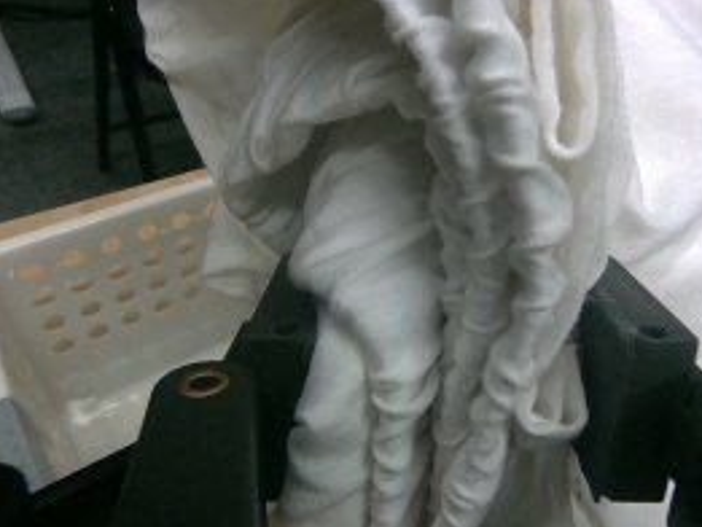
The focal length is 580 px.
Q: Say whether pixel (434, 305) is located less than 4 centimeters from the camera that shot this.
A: no
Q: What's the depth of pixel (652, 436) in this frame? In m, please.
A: 0.072
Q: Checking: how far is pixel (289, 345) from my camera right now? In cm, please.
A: 7.7
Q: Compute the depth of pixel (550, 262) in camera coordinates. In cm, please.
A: 6.9
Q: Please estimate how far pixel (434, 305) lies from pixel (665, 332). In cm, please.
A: 3.0
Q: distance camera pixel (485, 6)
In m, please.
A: 0.062
